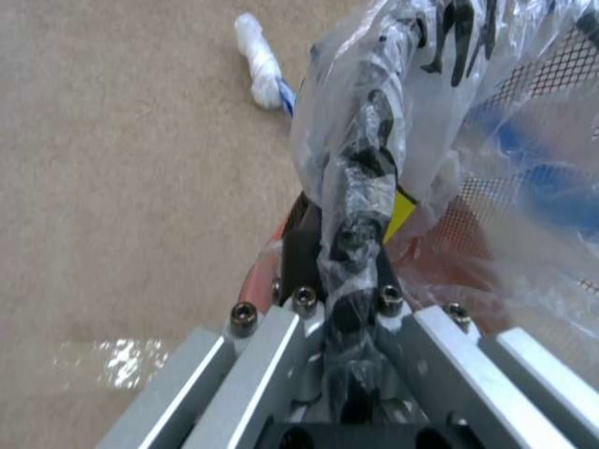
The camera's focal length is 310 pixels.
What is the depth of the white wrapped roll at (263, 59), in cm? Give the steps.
Real size: about 4.8 cm
Endpoints: (247, 64), (274, 56)
Size in pixels = sqrt((274 - 247)^2 + (64 - 56)^2) = 28 px
Distance from the camera = focal length * real size / size in pixels = 310 * 4.8 / 28 = 53.1 cm
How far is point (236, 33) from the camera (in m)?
0.53
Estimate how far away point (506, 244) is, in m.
0.18
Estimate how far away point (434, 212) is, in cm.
18.7
